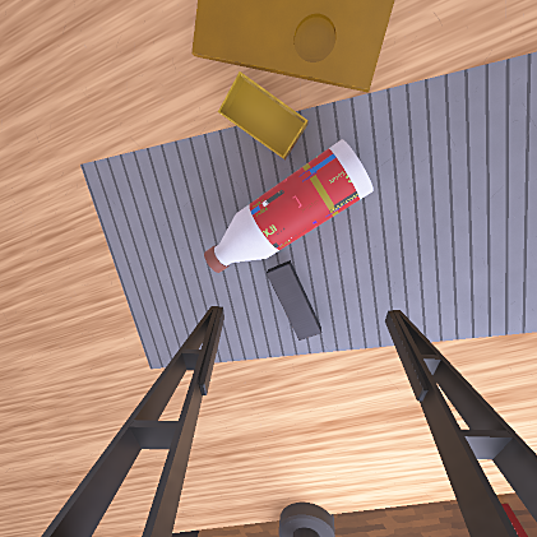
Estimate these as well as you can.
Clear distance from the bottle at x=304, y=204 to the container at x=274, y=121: 20 millimetres
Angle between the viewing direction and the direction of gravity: 19 deg
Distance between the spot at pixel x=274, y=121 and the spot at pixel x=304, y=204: 109 millimetres
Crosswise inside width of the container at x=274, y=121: 41 millimetres
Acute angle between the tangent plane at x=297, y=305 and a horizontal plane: 0 deg
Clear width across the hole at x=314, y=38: 41 millimetres
